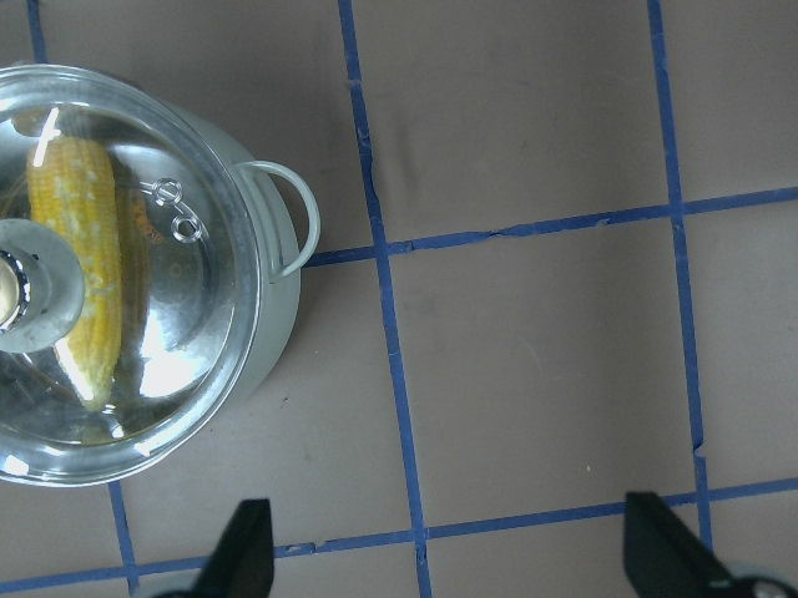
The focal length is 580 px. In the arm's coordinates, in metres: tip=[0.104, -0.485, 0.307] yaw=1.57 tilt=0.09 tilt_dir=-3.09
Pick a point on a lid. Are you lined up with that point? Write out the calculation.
Lid: pixel (131, 273)
Where the gripper would land: (420, 363)
Gap right in the picture: about -0.198 m
Gap up in the picture: about 0.076 m
Picture right, in the arm's axes = (cos(yaw), sin(yaw)) = (cos(1.57), sin(1.57)) = (0.001, 1.000)
Picture up, in the arm's axes = (-sin(yaw), cos(yaw)) = (-1.000, 0.001)
Move = gap right * picture right + gap up * picture up = -0.198 * (0.001, 1.000) + 0.076 * (-1.000, 0.001) = (-0.076, -0.198) m
Goal = tip + move = (0.104, -0.485) + (-0.076, -0.198) = (0.028, -0.683) m
Distance to move = sqrt((-0.076)^2 + (-0.198)^2) = 0.212 m
Lined up (within 0.02 m)? 0.212 >= 0.02, so no
